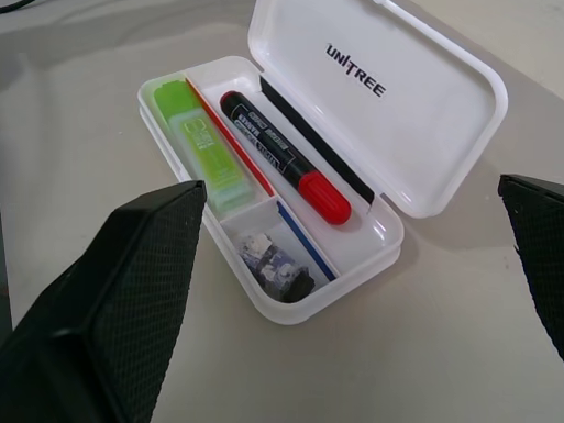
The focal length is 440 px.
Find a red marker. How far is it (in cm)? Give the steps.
Pixel: (267, 140)
Edges: (276, 167), (294, 148)
Size in the image = √((294 − 276)² + (167 − 148)²) = 26 px
True size ≈ 1.5 cm
Distance from the camera = focal length × true size ÷ size in the image = 440 × 1.5 ÷ 26 = 25.4 cm
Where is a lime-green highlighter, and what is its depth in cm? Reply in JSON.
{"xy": [229, 187], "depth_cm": 24.2}
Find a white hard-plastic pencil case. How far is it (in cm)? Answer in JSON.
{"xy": [393, 110], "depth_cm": 23.3}
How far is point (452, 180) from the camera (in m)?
0.21
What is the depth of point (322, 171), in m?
0.27
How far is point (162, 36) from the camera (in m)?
0.35
